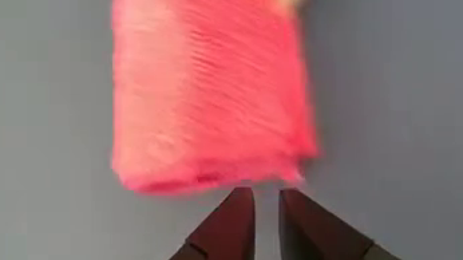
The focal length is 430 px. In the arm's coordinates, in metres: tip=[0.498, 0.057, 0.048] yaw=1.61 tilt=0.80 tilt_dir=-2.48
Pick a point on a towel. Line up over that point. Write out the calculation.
Towel: pixel (214, 130)
Where the gripper would land: (316, 217)
Error right in the image: about -0.022 m
Error up in the image: about 0.026 m
Image right, in the arm's axes = (cos(yaw), sin(yaw)) = (cos(1.61), sin(1.61)) = (-0.039, 0.999)
Image up, in the arm's axes = (-sin(yaw), cos(yaw)) = (-0.999, -0.039)
Move = error right * image right + error up * image up = -0.022 * (-0.039, 0.999) + 0.026 * (-0.999, -0.039) = (-0.025, -0.023) m
New position = tip + move = (0.498, 0.057) + (-0.025, -0.023) = (0.473, 0.034) m
Distance to move = sqrt((-0.025)^2 + (-0.023)^2) = 0.034 m
Lined up already (within 0.02 m)? 0.034 >= 0.02, so no
